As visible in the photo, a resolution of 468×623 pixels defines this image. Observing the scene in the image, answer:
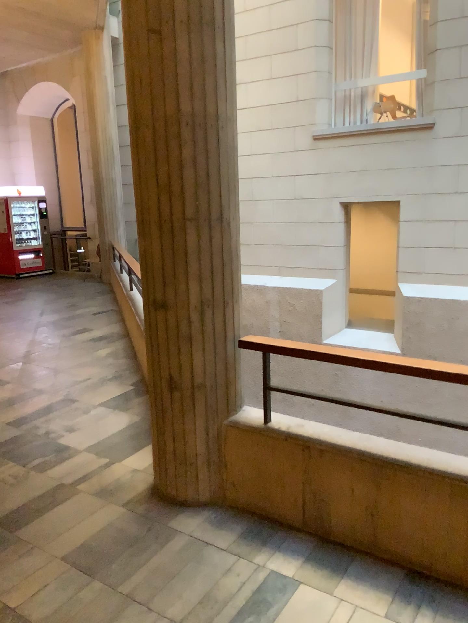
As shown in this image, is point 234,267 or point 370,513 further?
point 234,267

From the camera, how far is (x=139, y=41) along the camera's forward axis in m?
2.37

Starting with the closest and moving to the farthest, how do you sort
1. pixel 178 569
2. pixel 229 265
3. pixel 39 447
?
1. pixel 178 569
2. pixel 229 265
3. pixel 39 447

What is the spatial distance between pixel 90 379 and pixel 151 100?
3035 millimetres

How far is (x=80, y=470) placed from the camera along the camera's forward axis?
3.19 m

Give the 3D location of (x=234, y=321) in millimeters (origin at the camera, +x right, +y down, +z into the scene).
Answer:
(5, 88, 2736)

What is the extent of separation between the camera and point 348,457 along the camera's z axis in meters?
2.37

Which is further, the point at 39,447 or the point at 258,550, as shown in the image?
the point at 39,447

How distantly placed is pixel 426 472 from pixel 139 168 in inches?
74.6

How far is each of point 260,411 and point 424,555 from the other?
996mm

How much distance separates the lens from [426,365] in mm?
2135

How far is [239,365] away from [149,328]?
549mm

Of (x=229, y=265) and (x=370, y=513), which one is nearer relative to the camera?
(x=370, y=513)

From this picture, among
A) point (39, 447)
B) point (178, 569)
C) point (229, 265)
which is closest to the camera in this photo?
point (178, 569)

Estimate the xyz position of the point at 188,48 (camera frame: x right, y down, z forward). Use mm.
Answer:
(-204, -1157, 2334)

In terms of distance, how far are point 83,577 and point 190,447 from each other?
77 centimetres

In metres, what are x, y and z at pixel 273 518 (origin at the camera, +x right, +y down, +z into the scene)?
(0.20, 1.09, 2.64)

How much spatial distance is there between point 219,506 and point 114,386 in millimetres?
2073

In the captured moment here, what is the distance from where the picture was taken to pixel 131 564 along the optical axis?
7.68ft

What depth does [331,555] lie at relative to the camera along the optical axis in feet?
7.77

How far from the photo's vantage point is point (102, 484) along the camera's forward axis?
3018 millimetres

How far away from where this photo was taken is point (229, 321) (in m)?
2.69

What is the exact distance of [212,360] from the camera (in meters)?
2.65
